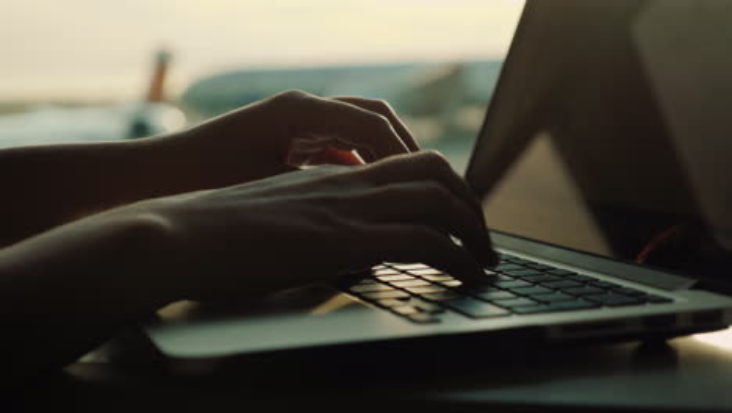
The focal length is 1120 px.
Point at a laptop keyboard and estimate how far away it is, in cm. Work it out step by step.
Pixel: (491, 294)
Edge pixels: (341, 288), (670, 301)
Apparent size = √((670 - 341)² + (301 - 288)²) = 329 px
Physical size ≈ 20.0 cm
Distance from the camera = focal length × physical size / apparent size = 1120 × 20.0 / 329 = 68.1 cm
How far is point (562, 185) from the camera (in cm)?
93.1
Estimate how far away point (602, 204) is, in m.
0.875
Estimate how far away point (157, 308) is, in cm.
60.5
